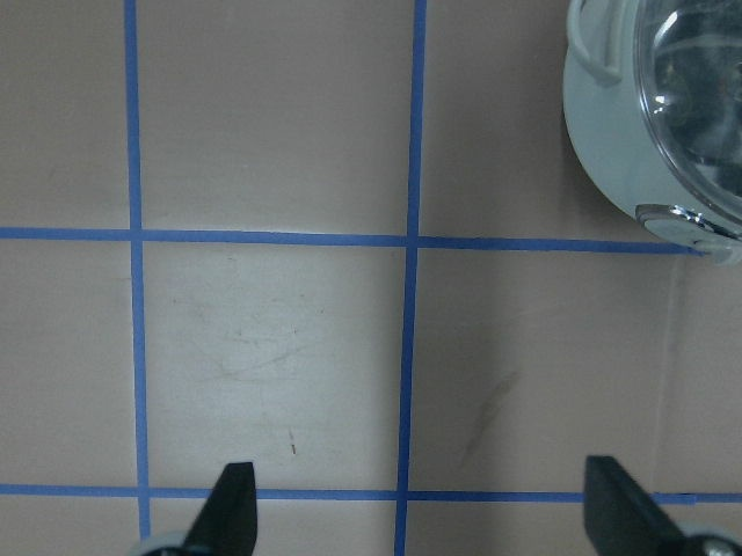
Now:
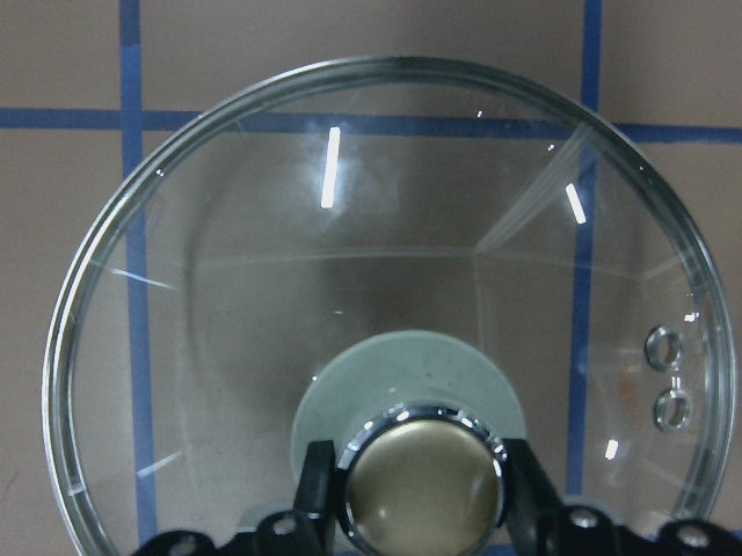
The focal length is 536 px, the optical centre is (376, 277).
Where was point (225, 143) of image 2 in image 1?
out of view
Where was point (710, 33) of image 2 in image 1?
out of view
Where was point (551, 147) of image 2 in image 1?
out of view
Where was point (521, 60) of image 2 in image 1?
out of view
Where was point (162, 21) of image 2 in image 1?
out of view
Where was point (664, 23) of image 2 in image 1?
out of view
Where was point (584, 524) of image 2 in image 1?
on the gripper
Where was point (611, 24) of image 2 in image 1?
out of view
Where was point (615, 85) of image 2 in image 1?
out of view
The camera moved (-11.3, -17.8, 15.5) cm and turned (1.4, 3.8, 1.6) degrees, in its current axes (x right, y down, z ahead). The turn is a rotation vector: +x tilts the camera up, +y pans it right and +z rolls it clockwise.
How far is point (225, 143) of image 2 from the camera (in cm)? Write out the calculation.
Same point in image 1: out of view, so can't triangulate
Estimated depth ≈ 26.2 cm
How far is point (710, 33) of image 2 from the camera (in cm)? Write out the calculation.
Same point in image 1: out of view, so can't triangulate
Estimated depth ≈ 28.9 cm
